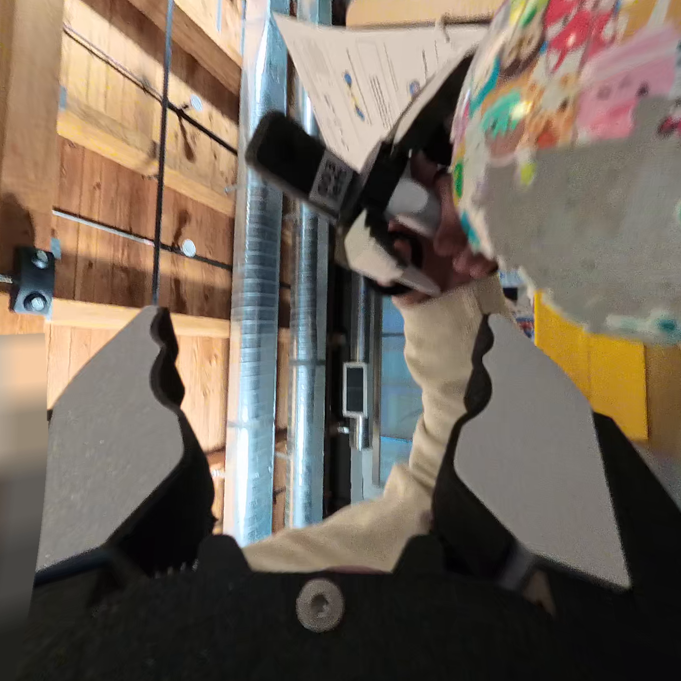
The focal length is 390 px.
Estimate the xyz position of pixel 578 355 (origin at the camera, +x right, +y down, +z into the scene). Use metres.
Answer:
(0.266, 0.015, 0.447)

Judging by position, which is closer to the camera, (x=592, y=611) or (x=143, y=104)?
(x=592, y=611)

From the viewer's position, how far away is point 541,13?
9.2cm

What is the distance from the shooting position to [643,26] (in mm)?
76

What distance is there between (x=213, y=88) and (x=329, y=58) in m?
3.879

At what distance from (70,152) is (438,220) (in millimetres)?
3107

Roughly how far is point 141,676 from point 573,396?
0.092 meters

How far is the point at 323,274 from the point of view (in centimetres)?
405.7

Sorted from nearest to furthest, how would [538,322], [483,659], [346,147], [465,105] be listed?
[483,659] → [465,105] → [538,322] → [346,147]

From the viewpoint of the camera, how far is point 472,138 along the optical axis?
0.368 feet

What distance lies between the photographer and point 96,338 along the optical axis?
8.809ft

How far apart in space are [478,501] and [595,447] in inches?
1.15

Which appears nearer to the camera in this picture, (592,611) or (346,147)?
(592,611)

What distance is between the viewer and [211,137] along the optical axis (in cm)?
356.6

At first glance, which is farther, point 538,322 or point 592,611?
point 538,322

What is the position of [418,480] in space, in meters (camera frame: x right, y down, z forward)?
(0.089, 0.161, 0.457)

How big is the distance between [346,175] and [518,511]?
288 mm

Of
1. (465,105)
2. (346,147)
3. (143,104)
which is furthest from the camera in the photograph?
(143,104)

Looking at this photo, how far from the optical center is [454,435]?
3.14 inches

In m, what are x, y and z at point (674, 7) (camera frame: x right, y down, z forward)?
(0.061, -0.061, 0.073)

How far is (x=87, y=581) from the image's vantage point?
5.4 centimetres

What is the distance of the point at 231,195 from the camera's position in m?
3.544

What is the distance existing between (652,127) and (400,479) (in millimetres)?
448
